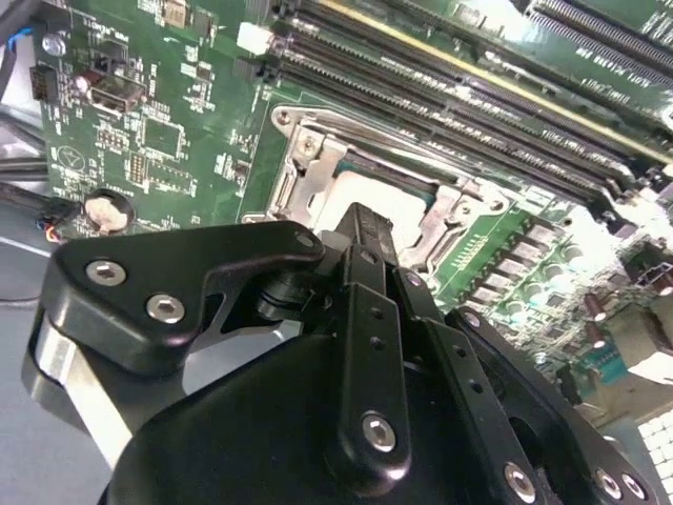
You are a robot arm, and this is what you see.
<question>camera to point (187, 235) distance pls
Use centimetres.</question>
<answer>approx. 9.3 cm</answer>
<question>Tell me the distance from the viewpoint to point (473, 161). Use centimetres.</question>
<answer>approx. 16.3 cm</answer>
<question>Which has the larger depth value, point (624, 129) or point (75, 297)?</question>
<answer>point (624, 129)</answer>
